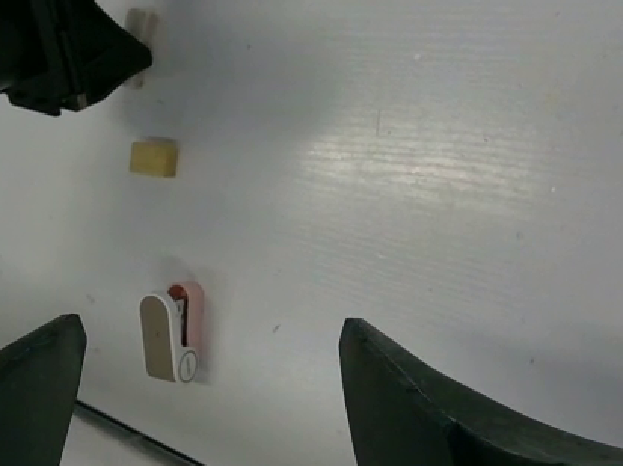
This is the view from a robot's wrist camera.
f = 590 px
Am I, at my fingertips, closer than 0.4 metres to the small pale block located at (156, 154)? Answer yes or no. Yes.
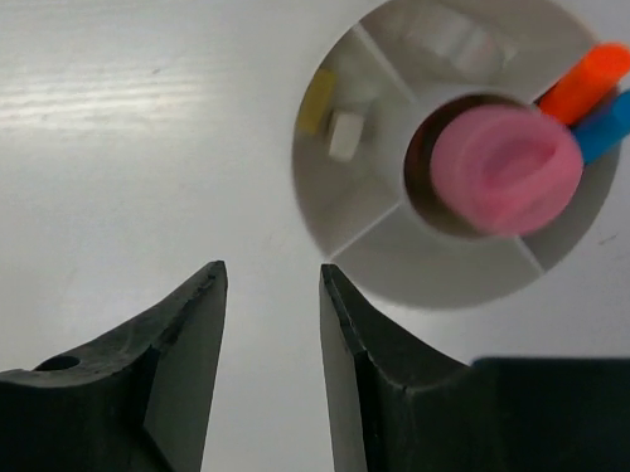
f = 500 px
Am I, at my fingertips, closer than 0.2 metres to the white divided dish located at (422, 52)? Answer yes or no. Yes.
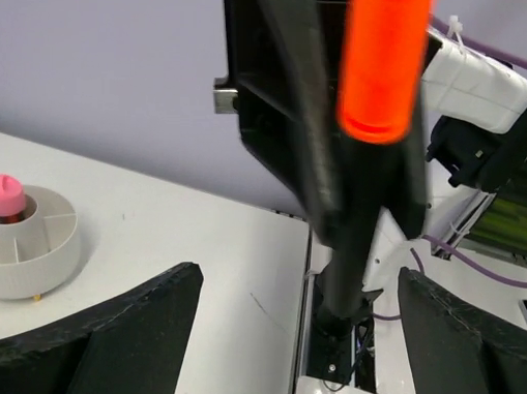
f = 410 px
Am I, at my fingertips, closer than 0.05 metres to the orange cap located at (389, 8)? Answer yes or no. No.
